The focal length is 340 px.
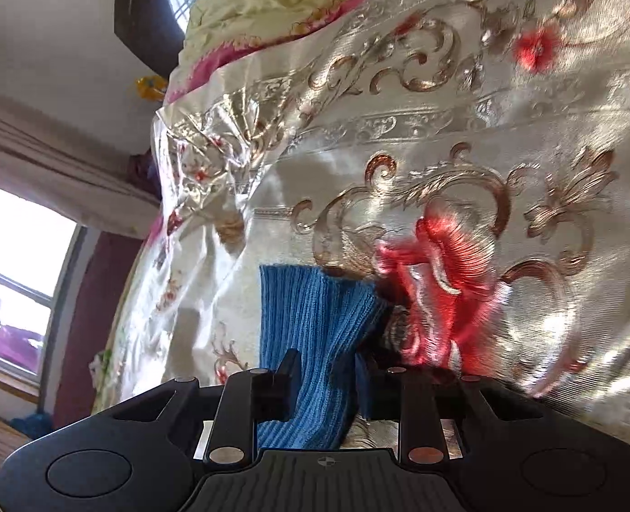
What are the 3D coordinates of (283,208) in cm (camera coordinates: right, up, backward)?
(-2.1, 3.1, -22.2)

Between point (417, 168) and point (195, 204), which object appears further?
point (195, 204)

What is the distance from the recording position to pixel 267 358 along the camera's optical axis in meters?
0.19

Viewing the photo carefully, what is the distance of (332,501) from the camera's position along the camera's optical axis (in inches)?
1.71

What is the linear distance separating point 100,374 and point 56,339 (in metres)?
0.69

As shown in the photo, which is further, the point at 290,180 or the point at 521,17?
the point at 290,180

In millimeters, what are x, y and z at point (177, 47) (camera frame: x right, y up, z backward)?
(-547, 826, -1076)

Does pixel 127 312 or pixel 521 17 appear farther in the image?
pixel 127 312

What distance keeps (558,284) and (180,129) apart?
0.51 meters

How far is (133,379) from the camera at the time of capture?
1.733ft

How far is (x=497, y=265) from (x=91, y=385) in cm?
233.5

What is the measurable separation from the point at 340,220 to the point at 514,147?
0.10 m

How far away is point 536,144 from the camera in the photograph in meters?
0.10

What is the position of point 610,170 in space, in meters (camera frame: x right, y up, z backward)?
(0.093, 0.029, -0.074)

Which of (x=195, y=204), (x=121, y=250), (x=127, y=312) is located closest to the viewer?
(x=195, y=204)

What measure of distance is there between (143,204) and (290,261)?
1828 mm

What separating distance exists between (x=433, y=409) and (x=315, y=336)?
86mm

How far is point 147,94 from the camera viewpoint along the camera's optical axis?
54.65 inches

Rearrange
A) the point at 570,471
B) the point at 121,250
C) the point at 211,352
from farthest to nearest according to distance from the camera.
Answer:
the point at 121,250 → the point at 211,352 → the point at 570,471

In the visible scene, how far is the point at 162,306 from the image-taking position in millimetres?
480

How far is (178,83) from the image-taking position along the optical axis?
0.45 metres

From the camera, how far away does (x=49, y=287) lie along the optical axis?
1.86 meters

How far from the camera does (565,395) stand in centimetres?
7.0
